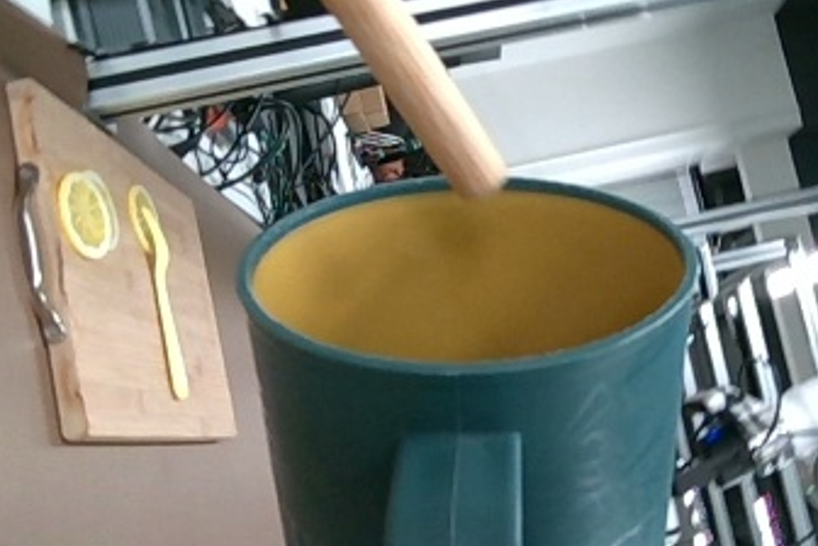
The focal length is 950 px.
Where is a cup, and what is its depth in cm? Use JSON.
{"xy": [417, 503], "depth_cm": 12.1}
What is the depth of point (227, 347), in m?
0.999
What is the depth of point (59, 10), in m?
0.737
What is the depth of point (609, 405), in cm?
13.5
